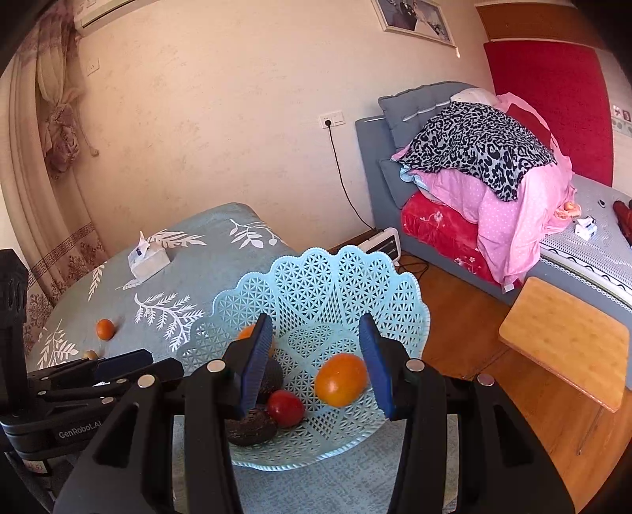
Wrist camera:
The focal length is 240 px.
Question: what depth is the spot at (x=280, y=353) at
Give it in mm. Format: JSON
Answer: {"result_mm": 227}

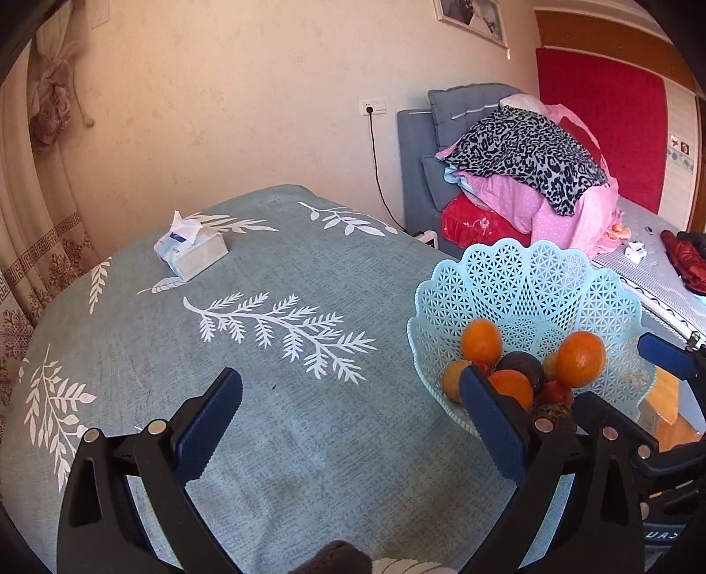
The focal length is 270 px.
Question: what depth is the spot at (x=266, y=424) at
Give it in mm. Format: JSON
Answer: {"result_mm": 193}

